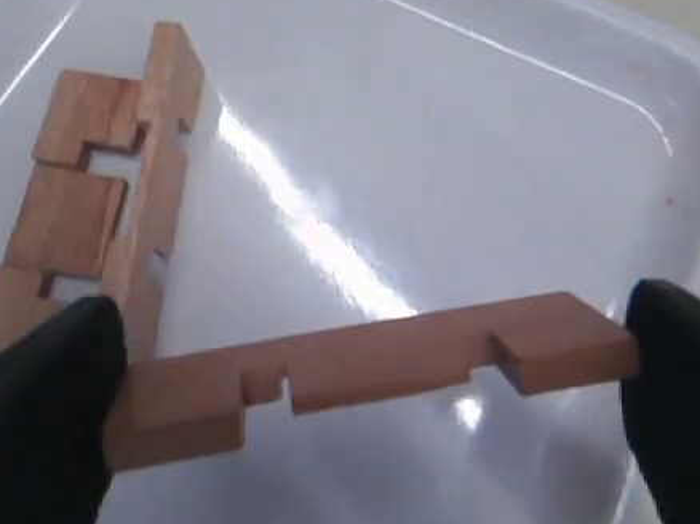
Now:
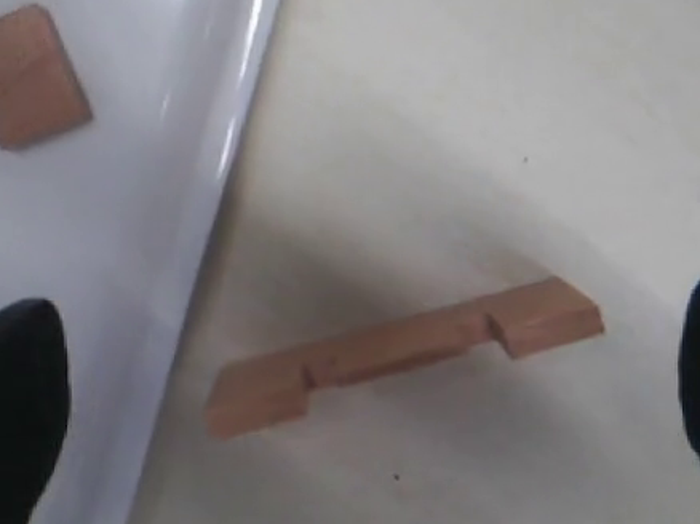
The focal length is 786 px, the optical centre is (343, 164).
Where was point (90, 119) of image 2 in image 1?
hidden
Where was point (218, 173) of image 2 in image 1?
hidden
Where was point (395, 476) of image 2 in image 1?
out of view
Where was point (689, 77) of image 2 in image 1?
out of view
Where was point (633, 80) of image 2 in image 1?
out of view
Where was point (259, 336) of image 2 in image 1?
out of view
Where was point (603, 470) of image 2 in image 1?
out of view
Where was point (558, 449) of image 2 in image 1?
out of view
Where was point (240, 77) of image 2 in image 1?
hidden
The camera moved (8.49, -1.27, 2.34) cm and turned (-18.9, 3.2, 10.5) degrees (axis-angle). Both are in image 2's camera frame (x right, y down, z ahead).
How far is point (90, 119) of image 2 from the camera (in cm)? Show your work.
Match in image 1: hidden, so can't triangulate
Depth by eye: about 16.5 cm
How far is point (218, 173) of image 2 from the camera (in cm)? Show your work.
Match in image 1: hidden, so can't triangulate
Depth by eye: about 16.0 cm
